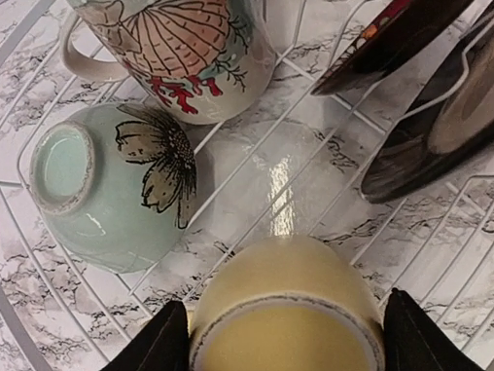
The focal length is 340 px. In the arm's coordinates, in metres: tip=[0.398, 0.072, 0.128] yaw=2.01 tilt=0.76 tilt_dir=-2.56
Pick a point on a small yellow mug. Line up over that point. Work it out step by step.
Small yellow mug: at (285, 306)
Going straight down, the gripper lands at: (280, 317)
Error right in the picture ≈ 0.003 m
Error up in the picture ≈ 0.005 m
Picture right, in the arm's axes = (cos(yaw), sin(yaw)) = (cos(2.01), sin(2.01)) = (-0.425, 0.905)
Picture up, in the arm's axes = (-sin(yaw), cos(yaw)) = (-0.905, -0.425)
Move = error right × picture right + error up × picture up = 0.003 × (-0.425, 0.905) + 0.005 × (-0.905, -0.425) = (-0.006, 0.001) m
Goal = tip + move = (0.398, 0.072) + (-0.006, 0.001) = (0.392, 0.073) m
Distance to move = √((-0.006)² + 0.001²) = 0.006 m
Lined up before the move (within 0.02 m)? 0.006 < 0.02, so yes
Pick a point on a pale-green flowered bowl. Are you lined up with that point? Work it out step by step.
Pale-green flowered bowl: at (110, 189)
Going straight down, the gripper lands at: (280, 317)
Error right in the picture ≈ -0.095 m
Error up in the picture ≈ 0.049 m
Picture right, in the arm's axes = (cos(yaw), sin(yaw)) = (cos(2.01), sin(2.01)) = (-0.425, 0.905)
Picture up, in the arm's axes = (-sin(yaw), cos(yaw)) = (-0.905, -0.425)
Move = error right × picture right + error up × picture up = -0.095 × (-0.425, 0.905) + 0.049 × (-0.905, -0.425) = (-0.004, -0.107) m
Goal = tip + move = (0.398, 0.072) + (-0.004, -0.107) = (0.394, -0.035) m
Distance to move = √((-0.004)² + (-0.107)²) = 0.107 m
Lined up (within 0.02 m)? 0.107 ≥ 0.02, so no
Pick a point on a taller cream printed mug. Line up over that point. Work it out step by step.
Taller cream printed mug: at (168, 13)
Going straight down, the gripper lands at: (280, 317)
Error right in the picture ≈ -0.042 m
Error up in the picture ≈ 0.108 m
Picture right, in the arm's axes = (cos(yaw), sin(yaw)) = (cos(2.01), sin(2.01)) = (-0.425, 0.905)
Picture up, in the arm's axes = (-sin(yaw), cos(yaw)) = (-0.905, -0.425)
Move = error right × picture right + error up × picture up = -0.042 × (-0.425, 0.905) + 0.108 × (-0.905, -0.425) = (-0.080, -0.084) m
Goal = tip + move = (0.398, 0.072) + (-0.080, -0.084) = (0.318, -0.012) m
Distance to move = √((-0.080)² + (-0.084)²) = 0.116 m
Lined up before the move (within 0.02 m)? 0.116 ≥ 0.02, so no
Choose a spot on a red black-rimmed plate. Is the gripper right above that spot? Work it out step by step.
Red black-rimmed plate: at (411, 9)
Going straight down, the gripper lands at: (280, 317)
Error right in the picture ≈ 0.049 m
Error up in the picture ≈ 0.100 m
Picture right, in the arm's axes = (cos(yaw), sin(yaw)) = (cos(2.01), sin(2.01)) = (-0.425, 0.905)
Picture up, in the arm's axes = (-sin(yaw), cos(yaw)) = (-0.905, -0.425)
Move = error right × picture right + error up × picture up = 0.049 × (-0.425, 0.905) + 0.100 × (-0.905, -0.425) = (-0.111, 0.002) m
Goal = tip + move = (0.398, 0.072) + (-0.111, 0.002) = (0.287, 0.074) m
Distance to move = √((-0.111)² + 0.002²) = 0.111 m
Lined up (within 0.02 m)? 0.111 ≥ 0.02, so no
